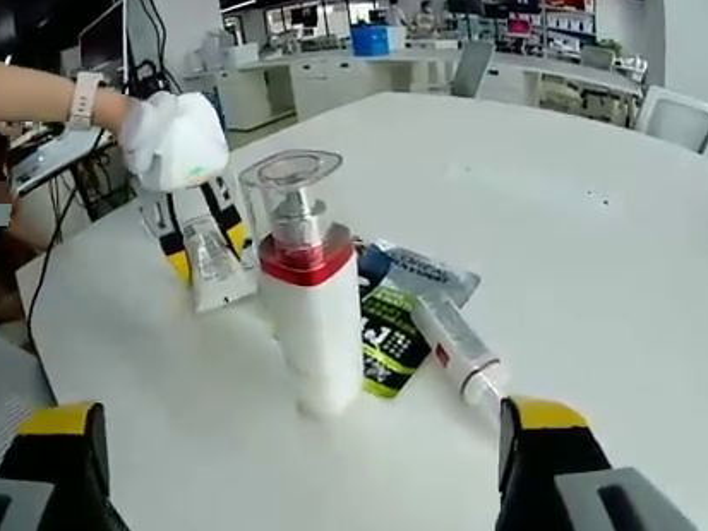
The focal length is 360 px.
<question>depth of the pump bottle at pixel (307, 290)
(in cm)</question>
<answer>Around 15.9 centimeters.</answer>
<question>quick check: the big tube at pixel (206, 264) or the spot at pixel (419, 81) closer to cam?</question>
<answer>The big tube at pixel (206, 264) is in front.</answer>
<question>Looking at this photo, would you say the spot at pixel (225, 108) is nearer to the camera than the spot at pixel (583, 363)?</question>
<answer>no</answer>
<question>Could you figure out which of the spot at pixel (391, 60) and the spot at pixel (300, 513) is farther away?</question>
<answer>The spot at pixel (391, 60) is more distant.</answer>
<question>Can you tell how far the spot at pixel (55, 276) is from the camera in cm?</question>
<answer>37.8 centimeters.</answer>
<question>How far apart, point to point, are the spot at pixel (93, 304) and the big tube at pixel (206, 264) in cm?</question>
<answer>Somewhere around 15.1 centimeters.</answer>
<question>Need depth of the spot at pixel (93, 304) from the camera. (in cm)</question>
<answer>It's 33.0 centimeters away.</answer>
